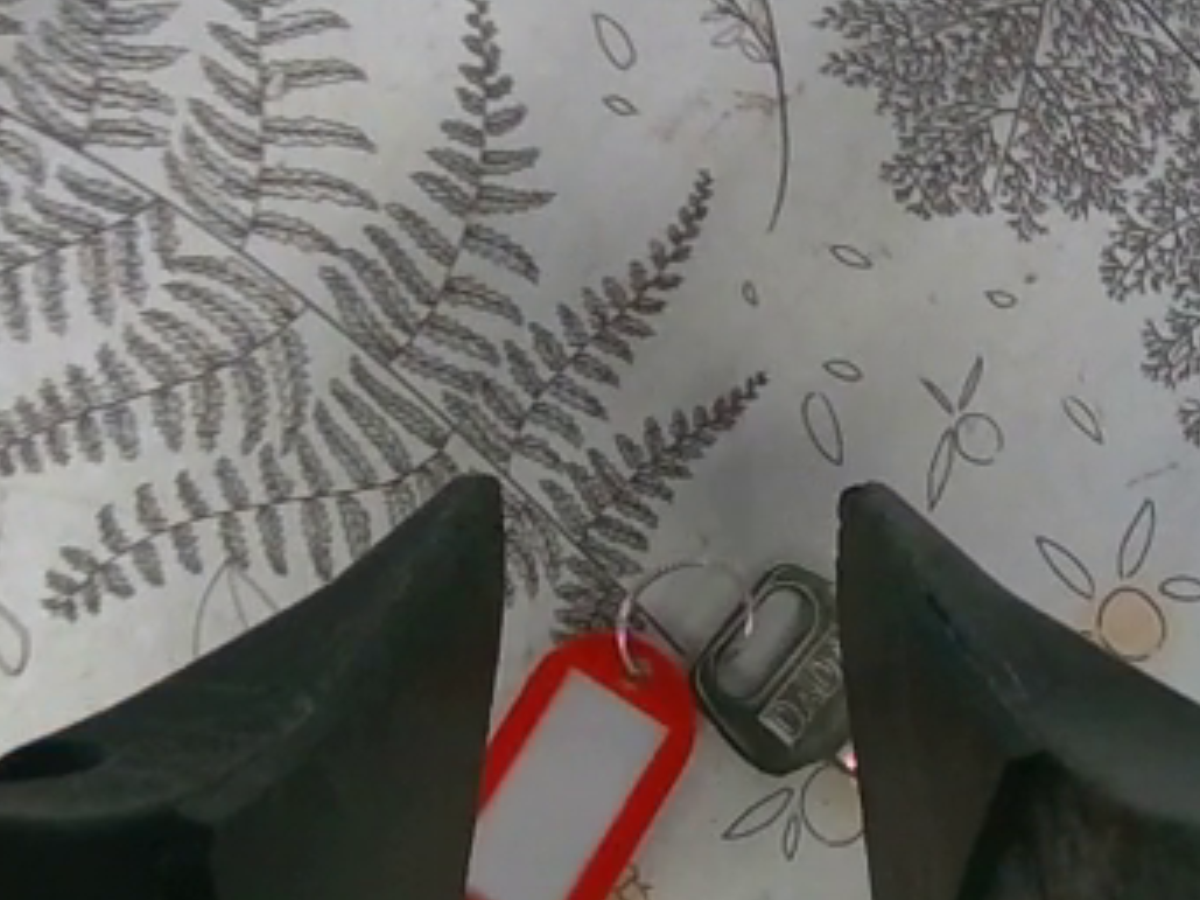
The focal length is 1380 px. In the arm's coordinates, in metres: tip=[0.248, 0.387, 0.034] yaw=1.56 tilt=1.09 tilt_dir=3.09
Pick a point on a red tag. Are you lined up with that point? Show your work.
Red tag: at (586, 761)
Spot straight below the gripper: (652, 538)
Gap right in the image ≈ -0.009 m
Gap up in the image ≈ -0.027 m
Image right, in the arm's axes = (cos(yaw), sin(yaw)) = (cos(1.56), sin(1.56)) = (0.011, 1.000)
Image up, in the arm's axes = (-sin(yaw), cos(yaw)) = (-1.000, 0.011)
Move = gap right × image right + gap up × image up = -0.009 × (0.011, 1.000) + (-0.027) × (-1.000, 0.011) = (0.027, -0.009) m
Goal = tip + move = (0.248, 0.387) + (0.027, -0.009) = (0.275, 0.378) m
Distance to move = √(0.027² + (-0.009)²) = 0.028 m
Lined up (within 0.02 m)? 0.028 ≥ 0.02, so no
